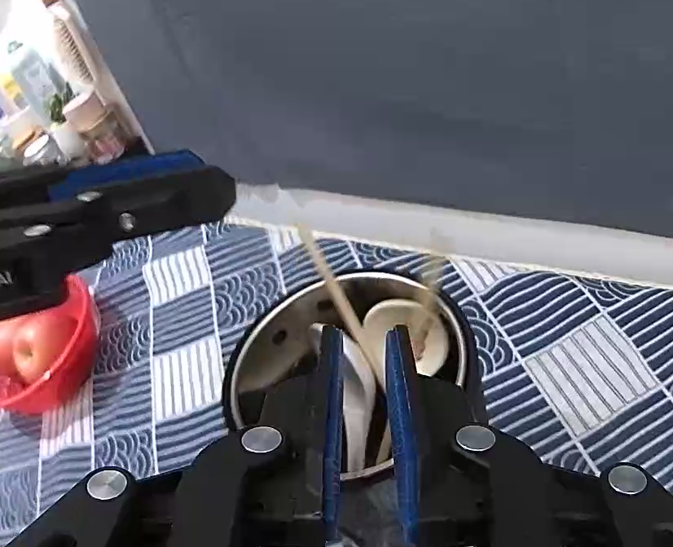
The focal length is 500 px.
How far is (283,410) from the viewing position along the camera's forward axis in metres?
0.098

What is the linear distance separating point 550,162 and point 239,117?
1.096 ft

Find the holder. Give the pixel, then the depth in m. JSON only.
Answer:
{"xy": [262, 336], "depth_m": 0.227}

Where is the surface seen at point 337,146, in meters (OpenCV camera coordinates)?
(0.001, -0.125, 0.483)

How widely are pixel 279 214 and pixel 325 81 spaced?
0.198 metres

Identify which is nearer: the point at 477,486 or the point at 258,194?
the point at 477,486

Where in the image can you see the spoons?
(393, 319)

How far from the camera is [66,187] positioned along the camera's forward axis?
163 mm

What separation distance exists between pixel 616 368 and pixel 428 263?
0.190 m

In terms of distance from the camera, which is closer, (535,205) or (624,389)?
(624,389)

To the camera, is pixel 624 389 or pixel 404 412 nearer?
pixel 404 412

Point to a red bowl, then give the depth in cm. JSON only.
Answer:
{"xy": [34, 352], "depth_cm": 41.7}

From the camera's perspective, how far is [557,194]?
1.267ft

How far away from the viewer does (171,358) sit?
45.9 cm

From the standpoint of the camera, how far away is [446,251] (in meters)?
0.444

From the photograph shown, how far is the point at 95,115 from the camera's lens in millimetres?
635

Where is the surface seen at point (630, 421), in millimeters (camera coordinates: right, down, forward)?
(191, 103, 281)

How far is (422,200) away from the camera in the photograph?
0.479m

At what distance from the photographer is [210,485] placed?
7.2 cm

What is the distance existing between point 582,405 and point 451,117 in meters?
0.244
